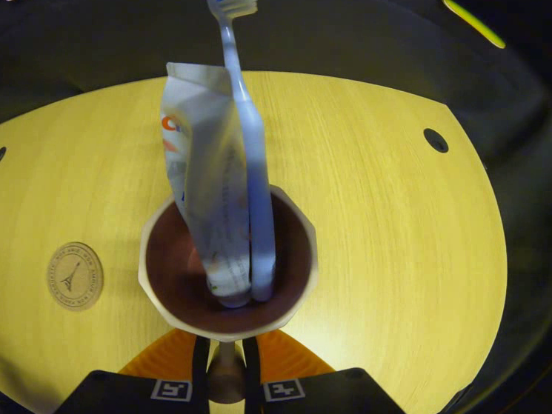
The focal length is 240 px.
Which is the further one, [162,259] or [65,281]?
[65,281]

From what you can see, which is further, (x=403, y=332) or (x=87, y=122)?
(x=87, y=122)

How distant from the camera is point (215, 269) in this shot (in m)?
0.089

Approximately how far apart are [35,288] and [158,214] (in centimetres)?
29.1

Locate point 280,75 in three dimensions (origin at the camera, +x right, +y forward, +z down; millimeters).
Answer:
(21, 356, -258)

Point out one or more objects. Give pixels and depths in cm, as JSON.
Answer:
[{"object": "table", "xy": [393, 238], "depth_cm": 26.5}, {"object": "coaster", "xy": [75, 276], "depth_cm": 19.2}]

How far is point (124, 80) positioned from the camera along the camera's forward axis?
0.298 m

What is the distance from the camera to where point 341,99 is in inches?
13.75

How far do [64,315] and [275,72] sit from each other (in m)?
0.525

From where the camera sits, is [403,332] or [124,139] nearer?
[403,332]

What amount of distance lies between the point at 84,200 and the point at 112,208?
5.0 cm

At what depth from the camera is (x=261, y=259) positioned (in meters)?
0.097

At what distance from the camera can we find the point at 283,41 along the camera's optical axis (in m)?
0.262

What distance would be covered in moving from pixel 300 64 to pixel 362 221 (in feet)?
0.932

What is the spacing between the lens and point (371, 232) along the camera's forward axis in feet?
0.864

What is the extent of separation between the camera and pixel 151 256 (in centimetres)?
9.1

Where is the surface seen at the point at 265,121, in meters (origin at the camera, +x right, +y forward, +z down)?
(-0.009, 0.308, -0.132)

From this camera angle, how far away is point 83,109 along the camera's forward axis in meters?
0.290
